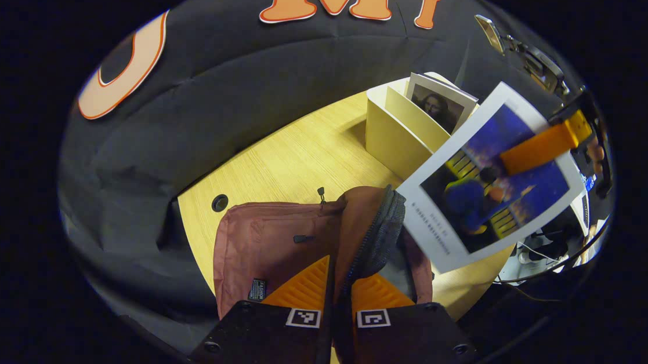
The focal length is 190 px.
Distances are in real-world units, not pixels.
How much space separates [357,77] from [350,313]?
0.636 meters

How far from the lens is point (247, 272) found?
25.9 cm

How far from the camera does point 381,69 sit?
52.2cm

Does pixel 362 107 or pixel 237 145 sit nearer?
pixel 237 145

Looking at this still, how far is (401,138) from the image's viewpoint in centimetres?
33.9

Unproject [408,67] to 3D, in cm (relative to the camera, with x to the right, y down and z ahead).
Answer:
(31.9, -51.4, 53.8)

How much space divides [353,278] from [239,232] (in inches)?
9.68

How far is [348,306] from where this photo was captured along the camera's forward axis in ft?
0.248

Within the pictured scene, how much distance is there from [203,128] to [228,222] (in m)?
0.254

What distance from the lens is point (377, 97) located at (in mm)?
371

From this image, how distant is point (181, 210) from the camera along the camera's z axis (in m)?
0.441

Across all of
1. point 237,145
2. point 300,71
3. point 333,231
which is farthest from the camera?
point 237,145

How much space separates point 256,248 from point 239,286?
0.278ft

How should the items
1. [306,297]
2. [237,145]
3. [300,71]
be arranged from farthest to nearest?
[237,145] > [300,71] > [306,297]

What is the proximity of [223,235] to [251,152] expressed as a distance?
0.316 m

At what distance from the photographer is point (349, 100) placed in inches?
24.09

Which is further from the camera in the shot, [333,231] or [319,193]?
[319,193]

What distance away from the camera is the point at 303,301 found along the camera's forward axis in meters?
0.080

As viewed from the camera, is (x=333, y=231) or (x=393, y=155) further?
(x=393, y=155)

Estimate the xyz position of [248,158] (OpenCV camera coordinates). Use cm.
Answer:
(-22.1, -7.9, 50.7)

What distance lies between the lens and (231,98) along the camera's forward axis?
0.330 metres

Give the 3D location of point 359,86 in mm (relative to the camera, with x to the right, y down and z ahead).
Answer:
(121, -380, 560)

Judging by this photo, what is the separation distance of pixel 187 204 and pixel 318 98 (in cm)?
54.0
